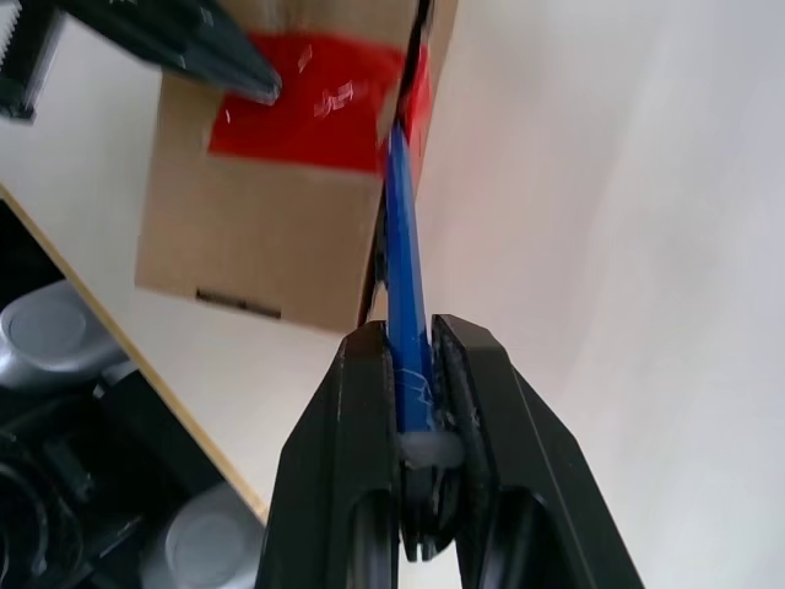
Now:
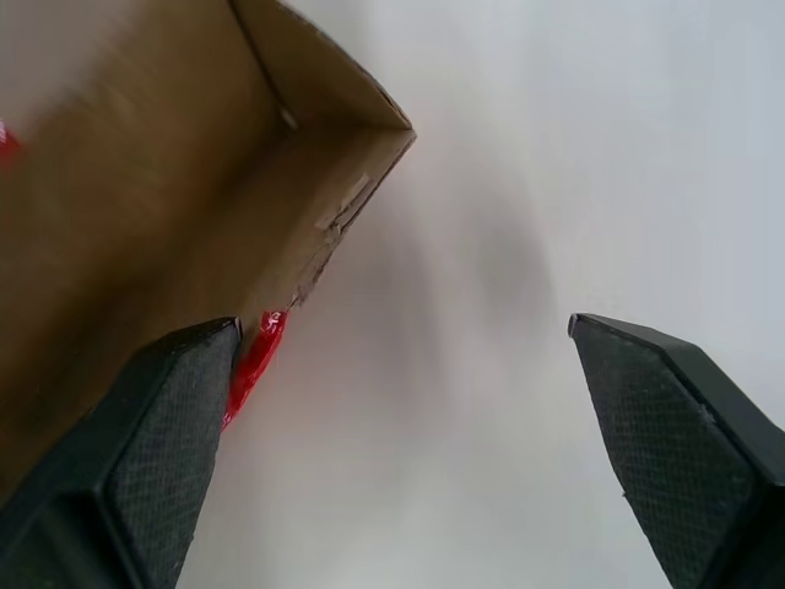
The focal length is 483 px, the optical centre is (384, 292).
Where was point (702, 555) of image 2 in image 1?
on the gripper
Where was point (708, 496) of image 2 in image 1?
on the gripper
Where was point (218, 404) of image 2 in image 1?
on the gripper
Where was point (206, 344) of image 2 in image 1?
on the gripper
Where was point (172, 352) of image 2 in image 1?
on the gripper
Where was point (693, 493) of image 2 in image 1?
on the gripper
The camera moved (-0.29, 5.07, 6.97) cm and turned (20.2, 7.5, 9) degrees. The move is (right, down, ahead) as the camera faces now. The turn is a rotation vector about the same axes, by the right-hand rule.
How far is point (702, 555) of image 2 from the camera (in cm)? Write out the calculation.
Same point in image 1: it moves with the camera, so can't triangulate
Depth by eye ≈ 6.3 cm
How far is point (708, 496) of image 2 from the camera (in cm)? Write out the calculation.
Same point in image 1: it moves with the camera, so can't triangulate
Depth by eye ≈ 6.1 cm
